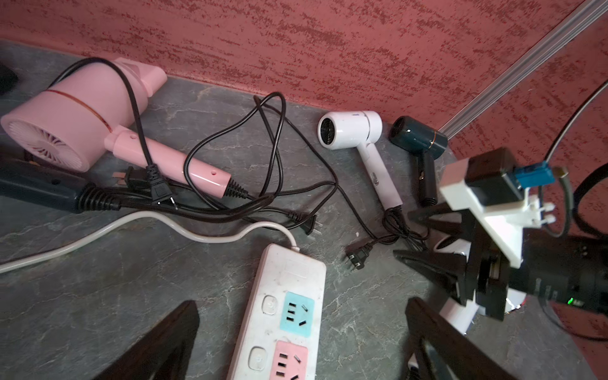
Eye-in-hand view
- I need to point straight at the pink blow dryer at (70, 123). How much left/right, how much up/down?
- Left by 22.0 cm, up by 4.9 cm
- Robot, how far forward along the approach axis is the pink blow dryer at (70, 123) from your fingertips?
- About 14.5 cm
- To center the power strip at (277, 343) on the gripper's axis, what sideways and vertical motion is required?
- Left by 2.3 cm, down by 12.9 cm
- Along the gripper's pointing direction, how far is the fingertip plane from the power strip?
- About 5.8 cm
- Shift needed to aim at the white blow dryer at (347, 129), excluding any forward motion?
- Right by 8.2 cm, up by 0.3 cm
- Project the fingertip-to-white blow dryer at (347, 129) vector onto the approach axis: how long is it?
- About 32.5 cm
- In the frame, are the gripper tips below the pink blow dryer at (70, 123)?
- Yes
